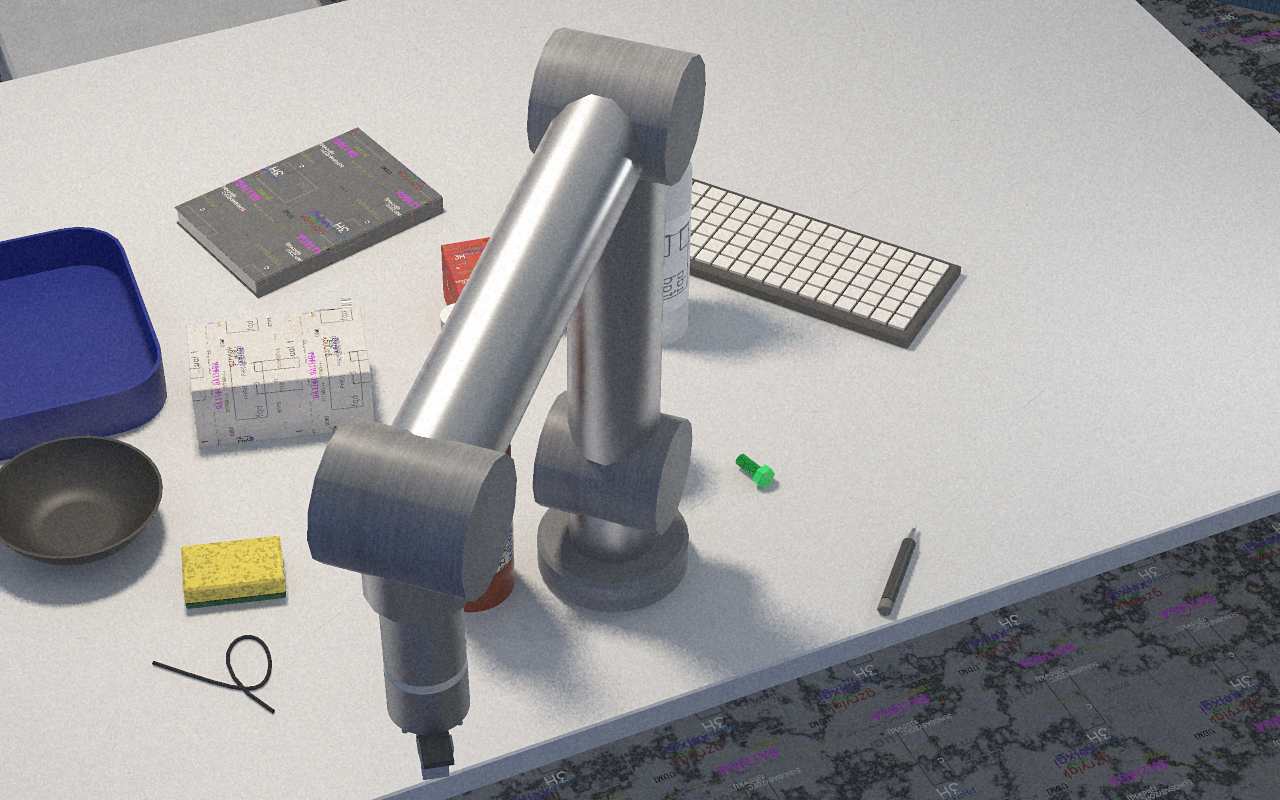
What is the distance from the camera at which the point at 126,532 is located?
2.33 meters

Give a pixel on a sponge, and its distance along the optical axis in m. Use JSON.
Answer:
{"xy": [233, 572], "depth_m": 2.266}

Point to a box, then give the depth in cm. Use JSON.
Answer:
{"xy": [278, 376], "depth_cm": 238.8}

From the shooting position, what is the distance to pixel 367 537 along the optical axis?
5.615ft

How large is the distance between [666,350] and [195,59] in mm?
705

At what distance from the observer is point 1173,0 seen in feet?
14.95

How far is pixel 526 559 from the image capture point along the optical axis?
7.594 feet

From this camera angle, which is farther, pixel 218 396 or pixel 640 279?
pixel 218 396

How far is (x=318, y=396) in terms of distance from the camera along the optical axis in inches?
94.62

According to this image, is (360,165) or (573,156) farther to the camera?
(360,165)

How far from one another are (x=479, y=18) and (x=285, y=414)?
0.71 metres

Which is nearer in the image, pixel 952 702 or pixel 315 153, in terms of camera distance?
pixel 315 153

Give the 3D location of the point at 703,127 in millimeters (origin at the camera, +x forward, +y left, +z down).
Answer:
(2801, -67, -290)

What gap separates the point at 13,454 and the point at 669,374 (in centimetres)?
61.2

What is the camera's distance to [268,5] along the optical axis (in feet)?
12.09

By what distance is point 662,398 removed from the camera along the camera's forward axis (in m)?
2.48

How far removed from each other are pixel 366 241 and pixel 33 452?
0.44m

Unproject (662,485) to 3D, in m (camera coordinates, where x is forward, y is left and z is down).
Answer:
(2.188, -0.019, 0.071)

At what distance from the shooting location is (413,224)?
2666 mm
